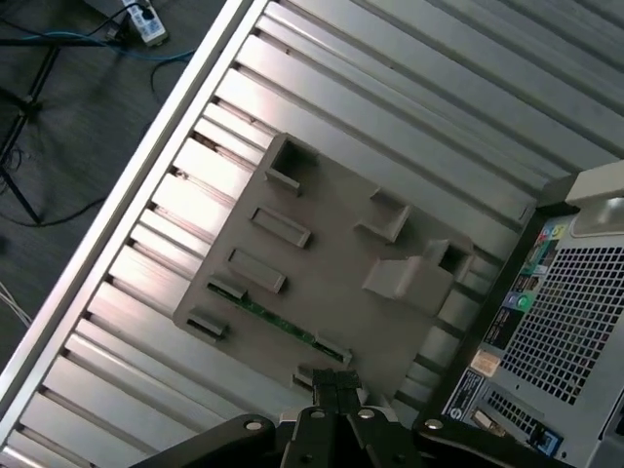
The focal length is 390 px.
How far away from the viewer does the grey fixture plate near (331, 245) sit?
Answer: Around 363 mm.
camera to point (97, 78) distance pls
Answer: Around 1188 mm.
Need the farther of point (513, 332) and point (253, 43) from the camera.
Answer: Point (253, 43).
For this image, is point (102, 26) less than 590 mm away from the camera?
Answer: No.
